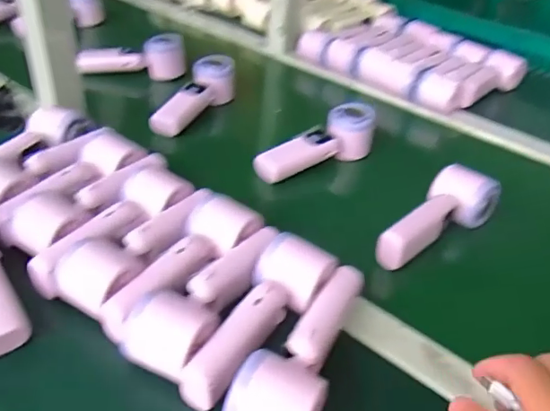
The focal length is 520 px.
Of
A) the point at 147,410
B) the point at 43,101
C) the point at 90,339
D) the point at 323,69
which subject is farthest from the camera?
the point at 323,69

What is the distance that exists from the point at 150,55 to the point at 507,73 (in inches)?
23.15

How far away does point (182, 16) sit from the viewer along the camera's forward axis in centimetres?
113.0

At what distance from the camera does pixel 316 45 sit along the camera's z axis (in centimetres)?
91.3

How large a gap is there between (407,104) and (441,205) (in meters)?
0.324

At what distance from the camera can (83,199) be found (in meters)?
0.503

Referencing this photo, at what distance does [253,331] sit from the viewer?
0.398 m

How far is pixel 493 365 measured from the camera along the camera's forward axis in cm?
32.2

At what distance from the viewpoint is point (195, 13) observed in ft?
3.660

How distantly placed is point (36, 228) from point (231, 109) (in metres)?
0.692

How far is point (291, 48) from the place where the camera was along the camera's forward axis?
958 millimetres

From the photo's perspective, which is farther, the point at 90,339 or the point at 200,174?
the point at 200,174

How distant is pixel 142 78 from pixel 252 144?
0.335 metres

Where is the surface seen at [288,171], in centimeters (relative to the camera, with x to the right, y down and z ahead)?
(1.6, -4.0, 62.9)

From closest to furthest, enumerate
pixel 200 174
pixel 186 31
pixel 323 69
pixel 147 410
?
pixel 147 410, pixel 200 174, pixel 323 69, pixel 186 31

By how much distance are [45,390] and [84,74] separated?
0.543 meters

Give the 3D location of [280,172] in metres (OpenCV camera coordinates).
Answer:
(0.006, -0.039, 0.622)

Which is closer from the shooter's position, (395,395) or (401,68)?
(395,395)

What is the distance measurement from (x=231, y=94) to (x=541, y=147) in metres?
0.466

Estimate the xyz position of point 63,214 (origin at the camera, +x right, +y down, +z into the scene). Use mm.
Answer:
(-200, 8, 495)

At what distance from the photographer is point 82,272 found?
42.0cm

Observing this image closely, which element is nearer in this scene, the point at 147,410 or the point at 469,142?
the point at 147,410

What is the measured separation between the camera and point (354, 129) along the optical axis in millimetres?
675
